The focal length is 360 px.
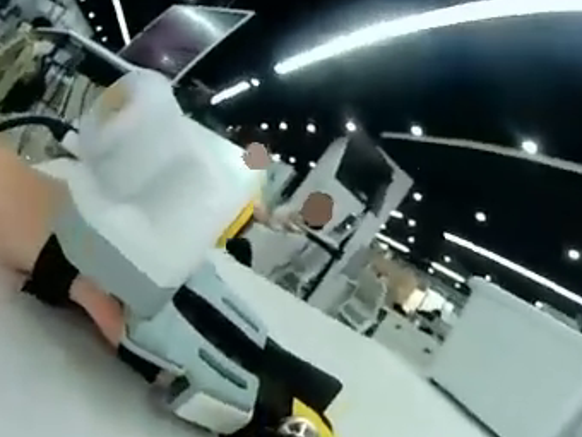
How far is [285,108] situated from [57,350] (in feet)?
17.91

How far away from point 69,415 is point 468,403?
2.619 feet

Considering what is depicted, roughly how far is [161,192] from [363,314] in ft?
10.21

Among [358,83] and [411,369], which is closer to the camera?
[411,369]

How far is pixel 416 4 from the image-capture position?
2.36 metres

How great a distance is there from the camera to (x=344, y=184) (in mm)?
2167

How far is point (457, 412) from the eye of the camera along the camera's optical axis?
581mm

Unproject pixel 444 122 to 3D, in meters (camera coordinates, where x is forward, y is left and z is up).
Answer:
(3.641, -1.642, 1.112)

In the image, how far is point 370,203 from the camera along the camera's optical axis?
7.630 ft

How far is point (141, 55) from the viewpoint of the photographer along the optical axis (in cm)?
73.0

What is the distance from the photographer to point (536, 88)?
7.550ft

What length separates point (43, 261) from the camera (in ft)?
0.43

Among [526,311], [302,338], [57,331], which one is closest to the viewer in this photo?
[57,331]

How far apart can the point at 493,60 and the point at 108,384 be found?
3.19 meters

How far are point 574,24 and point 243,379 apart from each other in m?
2.68

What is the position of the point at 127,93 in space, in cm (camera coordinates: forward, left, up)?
(10.7, 5.4, 4.3)

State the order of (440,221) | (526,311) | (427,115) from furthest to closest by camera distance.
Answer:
(440,221)
(427,115)
(526,311)

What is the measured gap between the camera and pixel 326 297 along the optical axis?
3161mm

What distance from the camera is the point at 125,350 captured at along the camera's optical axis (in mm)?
131

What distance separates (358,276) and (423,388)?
2.57m

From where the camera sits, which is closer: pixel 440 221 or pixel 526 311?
pixel 526 311

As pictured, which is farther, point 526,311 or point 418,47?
point 418,47

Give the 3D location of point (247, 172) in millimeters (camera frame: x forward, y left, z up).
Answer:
(144, 17, 19)
